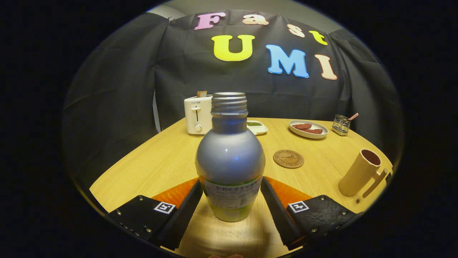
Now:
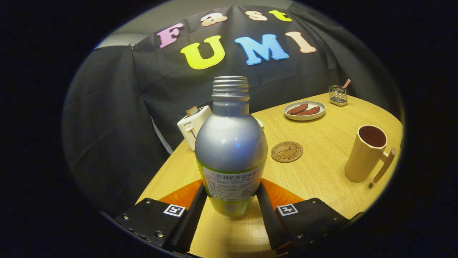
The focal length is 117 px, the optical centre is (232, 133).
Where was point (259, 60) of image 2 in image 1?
[280, 71]
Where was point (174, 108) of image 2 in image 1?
[182, 88]
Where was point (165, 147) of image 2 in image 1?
[156, 123]
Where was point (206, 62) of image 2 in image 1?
[231, 55]
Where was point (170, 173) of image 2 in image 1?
[154, 151]
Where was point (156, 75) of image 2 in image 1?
[180, 51]
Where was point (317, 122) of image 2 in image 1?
[318, 142]
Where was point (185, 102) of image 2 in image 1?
[196, 86]
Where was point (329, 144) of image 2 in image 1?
[326, 162]
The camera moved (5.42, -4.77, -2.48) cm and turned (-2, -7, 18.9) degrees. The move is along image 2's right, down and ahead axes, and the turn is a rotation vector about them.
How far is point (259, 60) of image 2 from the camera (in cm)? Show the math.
In image 1: (280, 71)
Lens distortion: too large to triangulate
Depth ≈ 62.5 cm
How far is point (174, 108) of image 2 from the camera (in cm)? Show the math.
In image 1: (182, 88)
Lens distortion: too large to triangulate
Depth ≈ 75.0 cm
